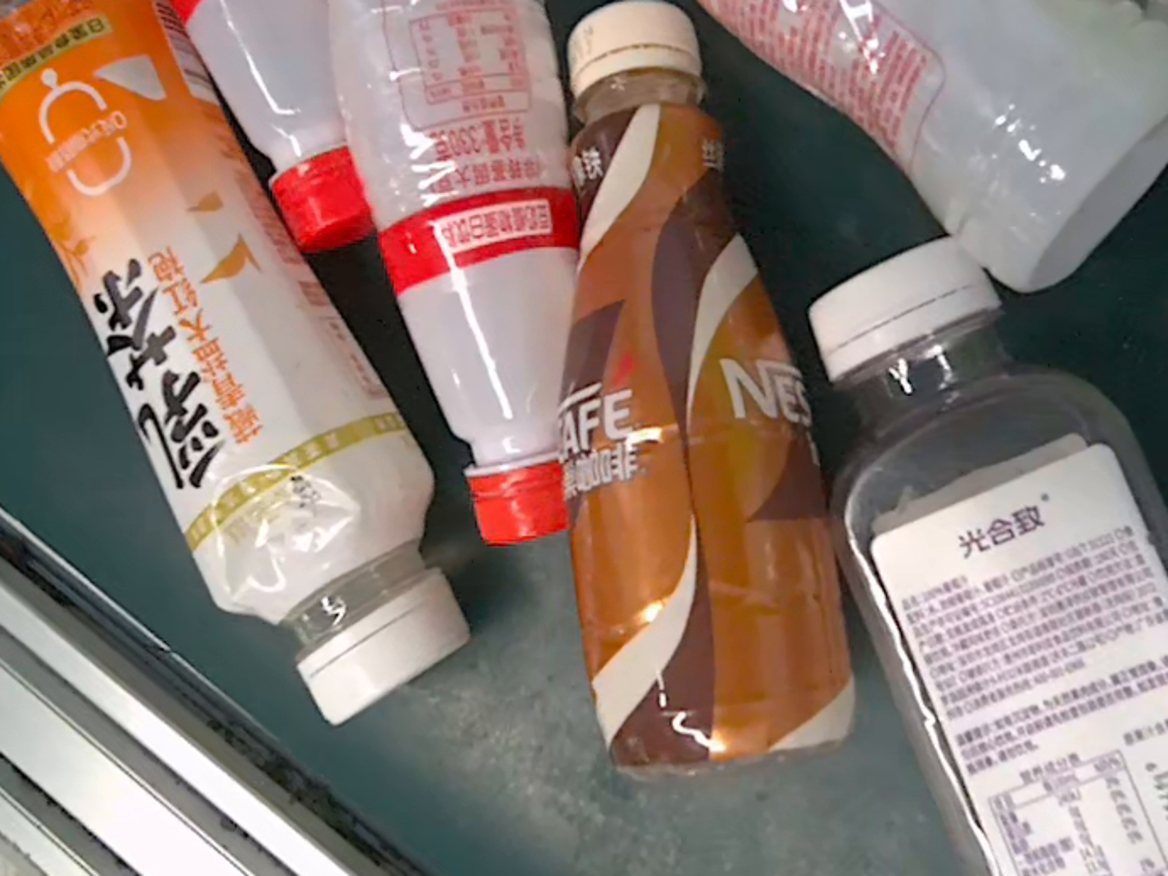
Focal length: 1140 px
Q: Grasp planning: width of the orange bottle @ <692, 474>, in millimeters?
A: Just about 51 millimeters.
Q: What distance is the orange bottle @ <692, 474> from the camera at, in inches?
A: 9.3 inches.
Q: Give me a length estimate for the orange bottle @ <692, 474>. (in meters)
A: My estimate is 0.164 meters.
